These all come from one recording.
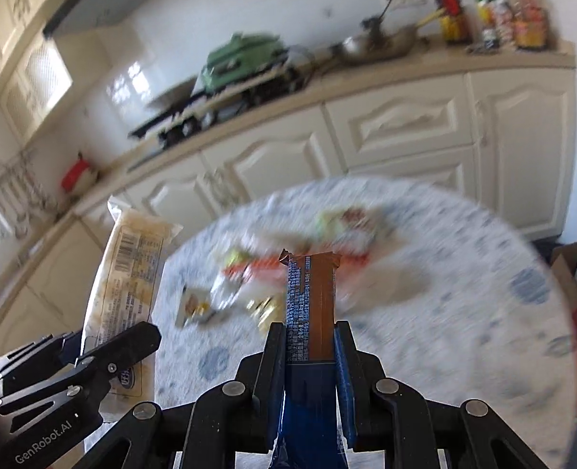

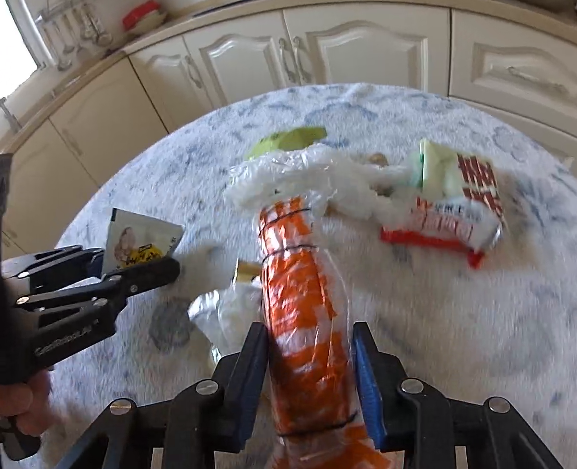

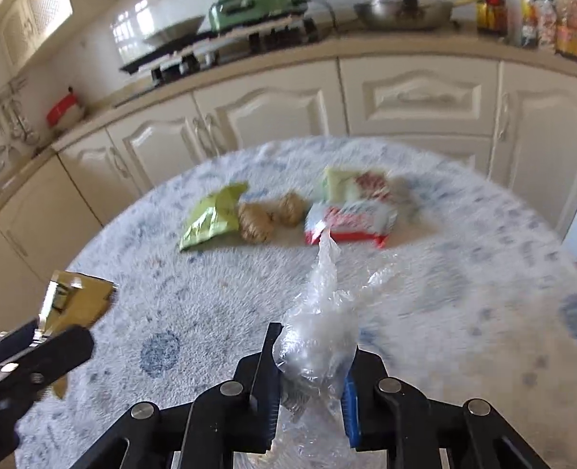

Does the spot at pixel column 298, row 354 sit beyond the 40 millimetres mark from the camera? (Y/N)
Y.
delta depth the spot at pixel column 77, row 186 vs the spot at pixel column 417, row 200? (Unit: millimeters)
856
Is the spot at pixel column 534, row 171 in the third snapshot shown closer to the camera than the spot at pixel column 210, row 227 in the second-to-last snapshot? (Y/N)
N.
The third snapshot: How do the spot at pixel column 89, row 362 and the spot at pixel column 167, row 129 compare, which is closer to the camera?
spot at pixel column 89, row 362
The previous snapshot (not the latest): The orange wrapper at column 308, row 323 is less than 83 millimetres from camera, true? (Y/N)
N.
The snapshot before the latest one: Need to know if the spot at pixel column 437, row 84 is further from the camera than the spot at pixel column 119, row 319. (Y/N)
Y.
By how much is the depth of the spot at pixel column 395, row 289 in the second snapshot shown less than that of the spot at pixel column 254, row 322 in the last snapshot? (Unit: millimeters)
46
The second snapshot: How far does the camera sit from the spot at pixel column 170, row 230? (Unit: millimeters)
198
